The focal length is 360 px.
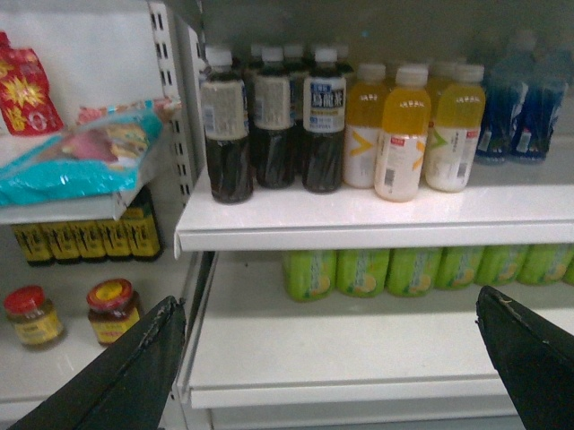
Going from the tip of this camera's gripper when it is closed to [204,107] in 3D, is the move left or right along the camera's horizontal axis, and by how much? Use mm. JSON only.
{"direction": "left", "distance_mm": 128}

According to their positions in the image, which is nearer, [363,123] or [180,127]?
[363,123]

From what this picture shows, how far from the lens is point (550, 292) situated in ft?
2.492

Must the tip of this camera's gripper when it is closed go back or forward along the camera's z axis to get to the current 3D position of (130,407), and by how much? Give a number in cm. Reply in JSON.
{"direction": "back", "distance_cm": 2.7}

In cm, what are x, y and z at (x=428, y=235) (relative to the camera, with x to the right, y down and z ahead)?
(18.6, 1.8, 50.0)

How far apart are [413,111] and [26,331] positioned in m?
0.709

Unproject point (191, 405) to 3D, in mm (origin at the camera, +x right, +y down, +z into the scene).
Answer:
(-177, 320, 626)

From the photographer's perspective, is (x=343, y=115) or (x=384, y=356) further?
(x=384, y=356)

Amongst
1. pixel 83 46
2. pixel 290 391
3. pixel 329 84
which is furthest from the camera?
pixel 83 46

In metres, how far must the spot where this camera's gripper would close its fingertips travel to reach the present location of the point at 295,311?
0.637

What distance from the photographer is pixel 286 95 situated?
0.527m

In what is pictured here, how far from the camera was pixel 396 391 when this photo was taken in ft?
1.939

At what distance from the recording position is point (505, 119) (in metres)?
0.653

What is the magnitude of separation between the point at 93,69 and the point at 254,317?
1.881 ft

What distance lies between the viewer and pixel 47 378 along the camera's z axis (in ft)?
1.934

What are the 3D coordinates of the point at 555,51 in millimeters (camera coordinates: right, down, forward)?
(456, -297, 626)

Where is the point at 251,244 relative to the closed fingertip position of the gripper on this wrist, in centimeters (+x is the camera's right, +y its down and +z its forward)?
(-6.7, 0.8, 40.0)

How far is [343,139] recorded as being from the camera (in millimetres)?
553

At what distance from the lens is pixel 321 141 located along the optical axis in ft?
1.768

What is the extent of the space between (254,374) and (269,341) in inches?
2.76

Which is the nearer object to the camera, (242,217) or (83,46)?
(242,217)

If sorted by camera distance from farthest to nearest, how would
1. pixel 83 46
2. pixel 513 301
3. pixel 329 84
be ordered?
pixel 83 46
pixel 329 84
pixel 513 301

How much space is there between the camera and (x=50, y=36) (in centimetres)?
66.4

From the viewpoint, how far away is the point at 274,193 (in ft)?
1.916

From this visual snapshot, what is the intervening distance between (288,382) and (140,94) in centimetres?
61.7

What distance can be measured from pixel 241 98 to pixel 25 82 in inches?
17.90

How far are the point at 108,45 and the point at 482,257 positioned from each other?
0.840 m
